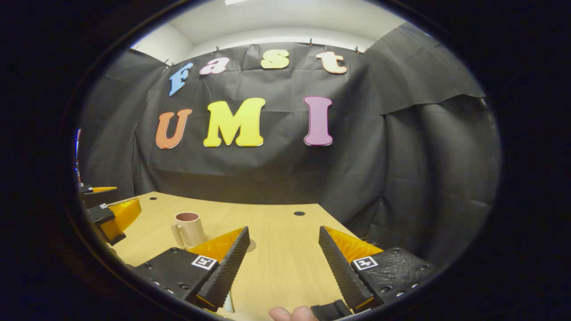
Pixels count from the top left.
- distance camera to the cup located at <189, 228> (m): 0.294
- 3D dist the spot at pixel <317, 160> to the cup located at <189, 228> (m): 0.656
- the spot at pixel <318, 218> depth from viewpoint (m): 0.570
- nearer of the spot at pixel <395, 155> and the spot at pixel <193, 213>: spot at pixel <193, 213>
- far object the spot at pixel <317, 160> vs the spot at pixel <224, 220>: spot at pixel <317, 160>
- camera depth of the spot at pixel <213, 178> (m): 0.714
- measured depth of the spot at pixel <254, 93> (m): 0.752
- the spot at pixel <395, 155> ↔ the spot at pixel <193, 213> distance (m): 0.966
